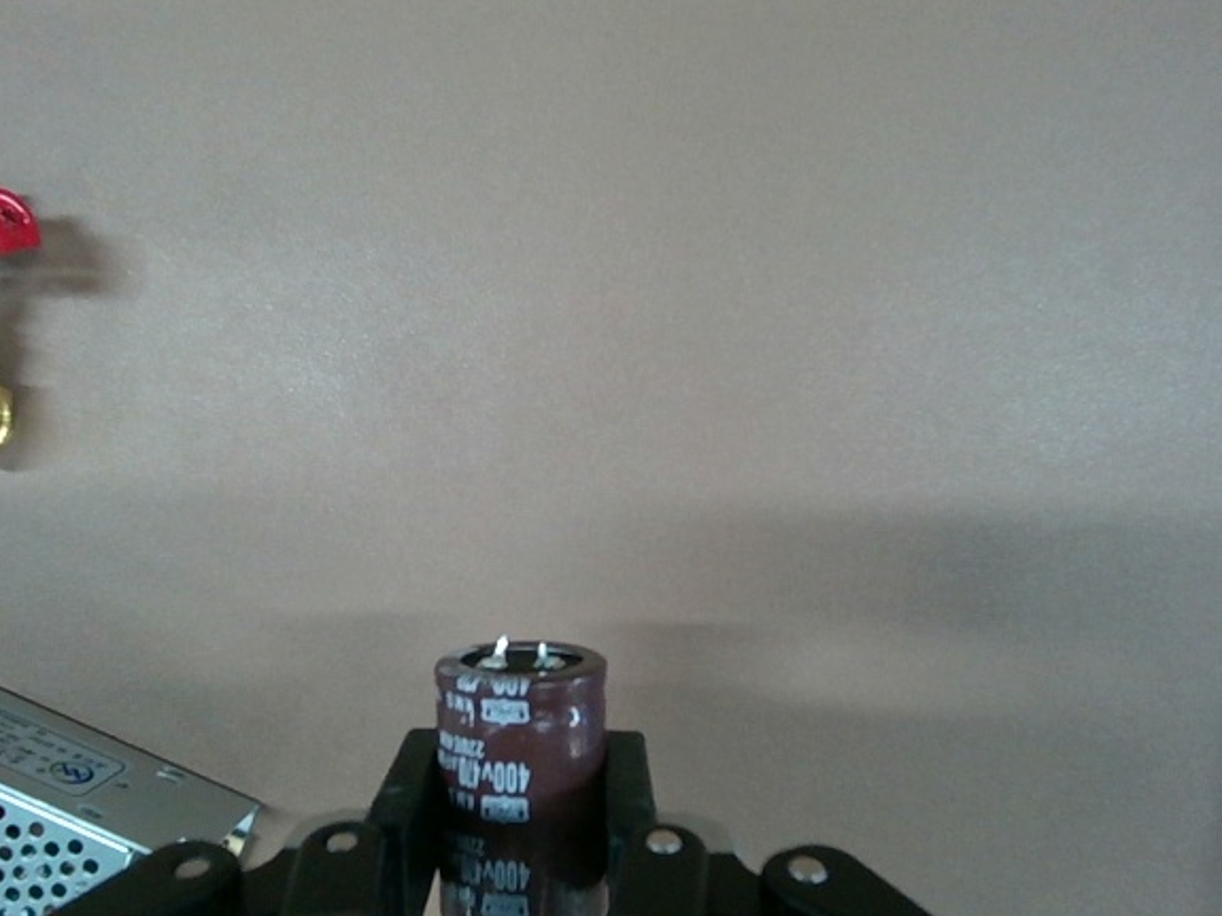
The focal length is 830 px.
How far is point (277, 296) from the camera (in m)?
0.229
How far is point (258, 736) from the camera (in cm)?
23.7
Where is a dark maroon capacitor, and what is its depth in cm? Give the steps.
Location: (521, 704)
Endpoints: (449, 795), (600, 795)
Apparent span = 600 − 449 = 151 px
Actual span ≈ 2.5 cm
Depth = focal length × actual span ÷ apparent span = 830 × 2.5 ÷ 151 = 13.7 cm
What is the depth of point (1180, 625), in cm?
22.1
